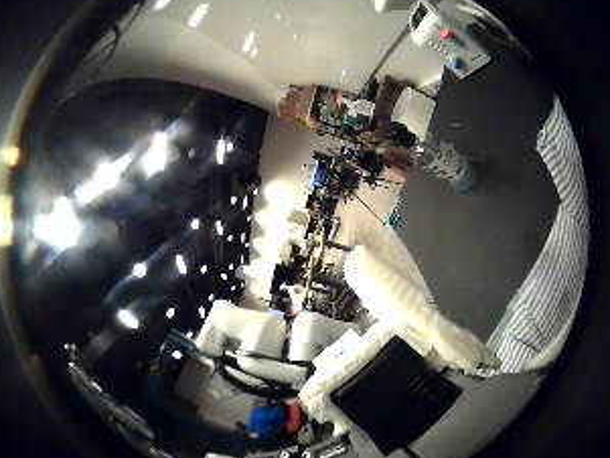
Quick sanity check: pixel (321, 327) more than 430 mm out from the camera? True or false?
false

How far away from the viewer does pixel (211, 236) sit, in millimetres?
Along the camera's viewing axis, pixel (211, 236) is 4667 mm out.

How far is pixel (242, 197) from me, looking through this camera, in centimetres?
The distance from the camera to pixel (242, 197) is 577.2 cm.

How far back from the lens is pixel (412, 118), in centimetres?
Pixel (412, 118) sits 65.7 cm from the camera.

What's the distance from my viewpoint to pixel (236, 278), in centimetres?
Pixel (236, 278) is at a depth of 726.1 cm.

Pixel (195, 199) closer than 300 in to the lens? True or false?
true

